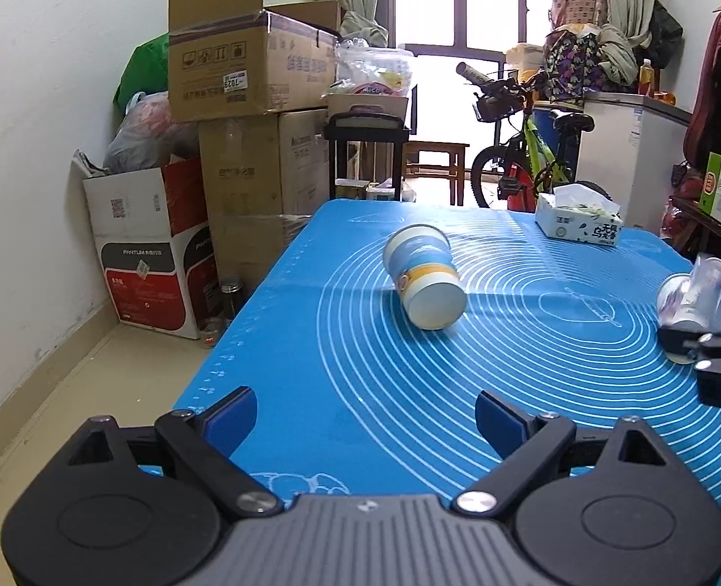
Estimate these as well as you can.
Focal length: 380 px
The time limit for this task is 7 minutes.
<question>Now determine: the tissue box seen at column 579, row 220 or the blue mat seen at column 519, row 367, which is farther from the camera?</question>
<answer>the tissue box</answer>
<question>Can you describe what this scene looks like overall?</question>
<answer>A black gripper is held over a table with a blue surface marked with white curved lines, and a paper cup lies on its side in front of it. Other items sit toward the right of the table. Behind it is a cluttered room with stacked cardboard boxes, stools, a bicycle and a bright window.</answer>
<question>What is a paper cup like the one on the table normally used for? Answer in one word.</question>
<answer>Drinking</answer>
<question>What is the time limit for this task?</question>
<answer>The time limit is 7 minutes.</answer>
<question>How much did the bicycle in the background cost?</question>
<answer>I can't tell the bicycle's price from the photo.</answer>
